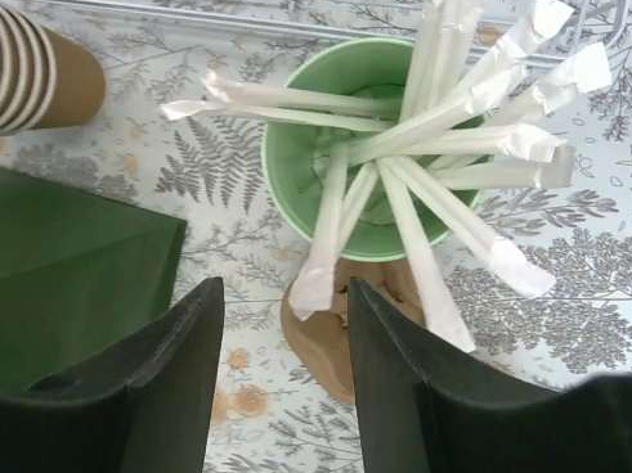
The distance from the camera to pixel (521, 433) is 1.8 inches.
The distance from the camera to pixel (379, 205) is 13.1 inches.
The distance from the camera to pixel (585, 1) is 13.4 inches.
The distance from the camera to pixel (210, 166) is 16.2 inches.
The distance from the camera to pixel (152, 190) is 16.6 inches.
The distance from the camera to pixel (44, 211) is 12.9 inches.
